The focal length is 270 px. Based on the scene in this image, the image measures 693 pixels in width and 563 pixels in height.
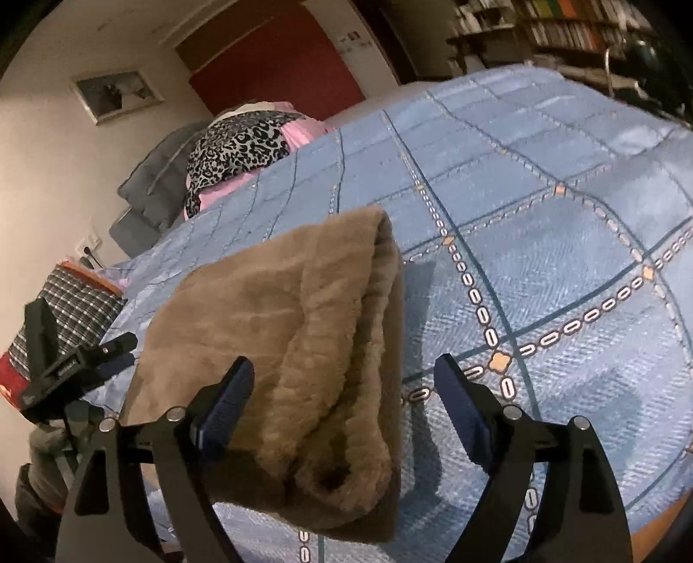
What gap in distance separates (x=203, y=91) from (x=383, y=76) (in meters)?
2.467

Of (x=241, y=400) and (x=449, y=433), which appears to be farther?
(x=449, y=433)

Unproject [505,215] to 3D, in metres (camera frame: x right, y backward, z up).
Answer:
(0.143, -0.207, 0.060)

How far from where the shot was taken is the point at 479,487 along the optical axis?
0.087 meters

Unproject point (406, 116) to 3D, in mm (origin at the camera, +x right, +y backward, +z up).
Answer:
(139, -529, 383)

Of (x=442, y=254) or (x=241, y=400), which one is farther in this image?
(x=442, y=254)

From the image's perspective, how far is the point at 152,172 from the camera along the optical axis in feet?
4.068

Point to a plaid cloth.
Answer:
(73, 308)

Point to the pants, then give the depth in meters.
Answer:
(286, 330), 0.137 meters

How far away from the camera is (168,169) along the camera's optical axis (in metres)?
1.406

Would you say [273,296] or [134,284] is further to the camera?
[134,284]

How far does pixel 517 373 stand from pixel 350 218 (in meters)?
0.131

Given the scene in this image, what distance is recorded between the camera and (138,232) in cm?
120.3

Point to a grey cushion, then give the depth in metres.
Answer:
[160,182], 1.293 metres

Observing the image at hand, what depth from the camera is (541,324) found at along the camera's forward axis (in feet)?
0.402

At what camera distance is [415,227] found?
10.48 inches

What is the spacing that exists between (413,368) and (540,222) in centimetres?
15.6

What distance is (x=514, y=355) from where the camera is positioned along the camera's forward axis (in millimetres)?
122

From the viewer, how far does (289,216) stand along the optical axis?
460 mm

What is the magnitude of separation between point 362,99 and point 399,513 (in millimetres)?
3667
